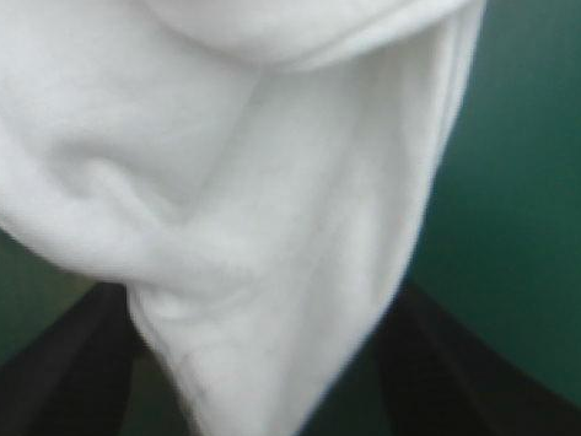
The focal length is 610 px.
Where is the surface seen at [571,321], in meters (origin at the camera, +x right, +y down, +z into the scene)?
(0.054, 0.020, 0.125)

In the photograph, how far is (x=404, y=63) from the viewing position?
10.5cm

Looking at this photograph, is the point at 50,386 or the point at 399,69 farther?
the point at 399,69

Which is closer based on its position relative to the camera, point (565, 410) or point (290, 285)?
point (565, 410)

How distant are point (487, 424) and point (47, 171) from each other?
8.1 centimetres

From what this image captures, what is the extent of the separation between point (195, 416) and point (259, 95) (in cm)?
6.4

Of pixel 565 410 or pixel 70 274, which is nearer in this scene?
pixel 565 410

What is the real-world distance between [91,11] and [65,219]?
37mm

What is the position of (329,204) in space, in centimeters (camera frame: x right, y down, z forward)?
(0.7, -0.3, 11.3)

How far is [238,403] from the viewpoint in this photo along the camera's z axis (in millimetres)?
119

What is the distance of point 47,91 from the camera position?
0.104 meters

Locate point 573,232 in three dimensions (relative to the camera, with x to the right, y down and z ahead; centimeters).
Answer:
(5.2, 0.2, 11.8)

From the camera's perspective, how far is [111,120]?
10.5cm

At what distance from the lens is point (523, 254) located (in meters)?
0.120

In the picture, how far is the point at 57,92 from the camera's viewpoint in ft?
0.341

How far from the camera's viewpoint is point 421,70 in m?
0.105

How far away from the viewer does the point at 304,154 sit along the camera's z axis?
0.361 feet

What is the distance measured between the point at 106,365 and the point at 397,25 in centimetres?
7.3

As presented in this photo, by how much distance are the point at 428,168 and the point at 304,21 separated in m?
0.035

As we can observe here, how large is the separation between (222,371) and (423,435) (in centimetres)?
3.8

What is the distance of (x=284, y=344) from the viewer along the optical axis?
0.118 meters
